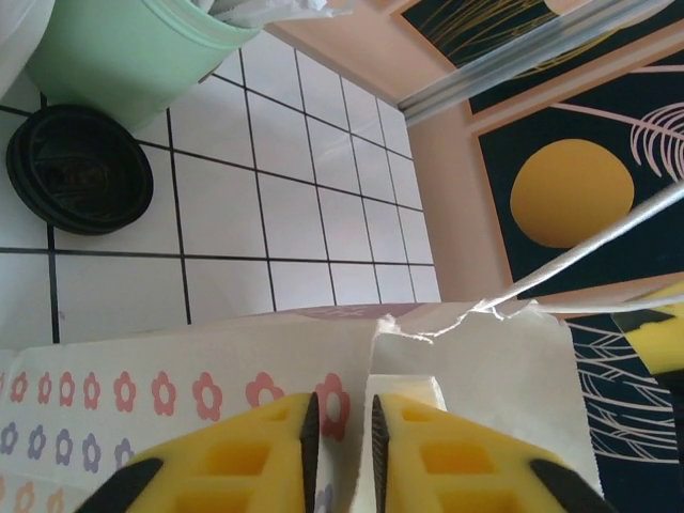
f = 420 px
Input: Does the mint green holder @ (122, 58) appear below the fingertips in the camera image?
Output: No.
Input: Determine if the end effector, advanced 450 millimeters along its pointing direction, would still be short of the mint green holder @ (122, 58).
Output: no
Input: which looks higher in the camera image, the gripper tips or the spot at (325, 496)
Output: In the camera image, the gripper tips appear higher than the spot at (325, 496).
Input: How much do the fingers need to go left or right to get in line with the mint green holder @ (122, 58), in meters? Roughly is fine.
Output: It comes to 0.14 meters to the left.
